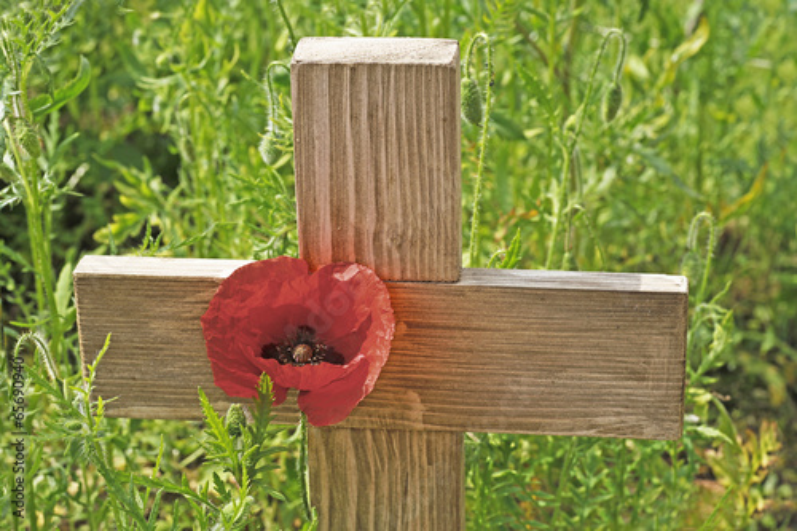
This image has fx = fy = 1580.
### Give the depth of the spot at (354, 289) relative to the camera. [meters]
0.613 meters.

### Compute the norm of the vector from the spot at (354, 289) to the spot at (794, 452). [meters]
0.572 meters.

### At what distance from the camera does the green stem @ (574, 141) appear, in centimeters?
79.0 centimeters.

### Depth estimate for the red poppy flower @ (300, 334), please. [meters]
0.622 meters.

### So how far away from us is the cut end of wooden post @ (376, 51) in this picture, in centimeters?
60.6 centimeters.

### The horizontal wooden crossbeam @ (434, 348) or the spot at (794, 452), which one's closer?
The horizontal wooden crossbeam @ (434, 348).

